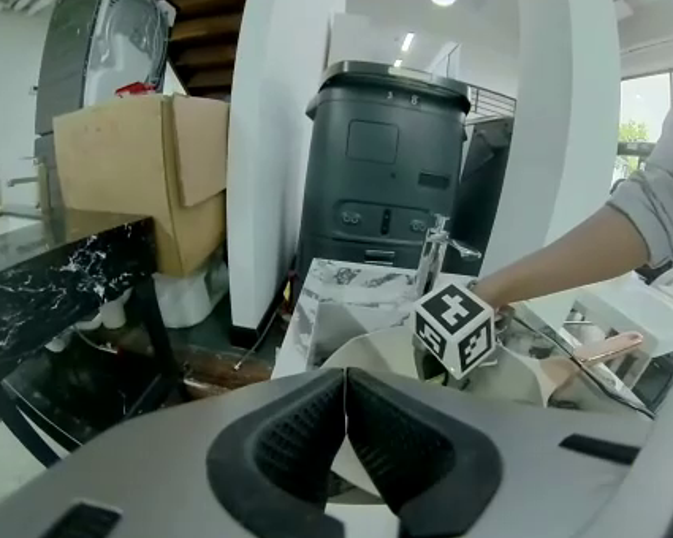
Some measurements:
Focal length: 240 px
Q: what is distance of the cardboard box at 138,182 to the camera
[meters] No need to be exact. Number only.
A: 0.48
Q: Who's farther from the camera here, the spot at pixel 209,57 or the spot at pixel 206,253?
A: spot at pixel 209,57
Q: At what distance from the camera does the spot at pixel 167,344 appear? [meters] No need to be exact. Number only.
A: 0.65
Q: Does the spot at pixel 365,184 appear closer to the camera than the spot at pixel 395,309 in this picture? Reply YES or NO.
A: NO
Q: Estimate the camera's range to the spot at pixel 368,208. [meters] No need to be exact. Number only.
A: 0.78
Q: What's the length of the vector from the spot at pixel 395,309 to the spot at pixel 206,253? [meters] No need to be exact. Number only.
A: 0.61
